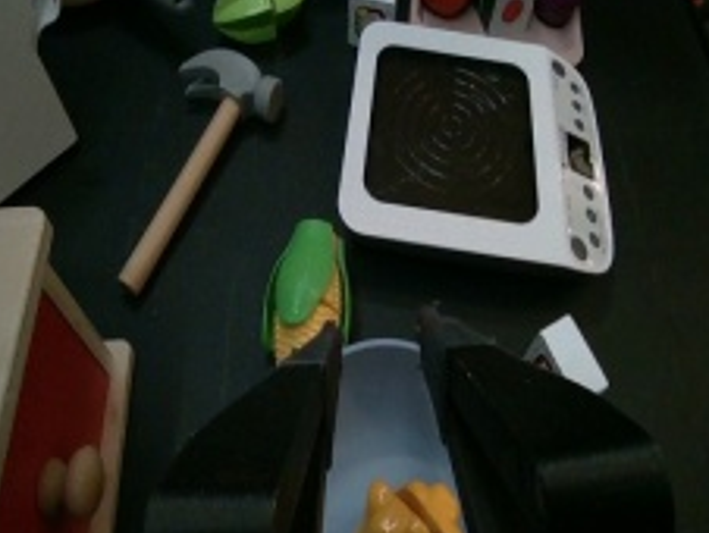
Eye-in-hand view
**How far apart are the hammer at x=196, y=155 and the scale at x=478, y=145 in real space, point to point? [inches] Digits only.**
7.2

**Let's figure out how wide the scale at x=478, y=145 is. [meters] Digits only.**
0.158

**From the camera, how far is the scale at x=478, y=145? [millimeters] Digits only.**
312

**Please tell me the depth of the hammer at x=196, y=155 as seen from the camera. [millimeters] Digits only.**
324

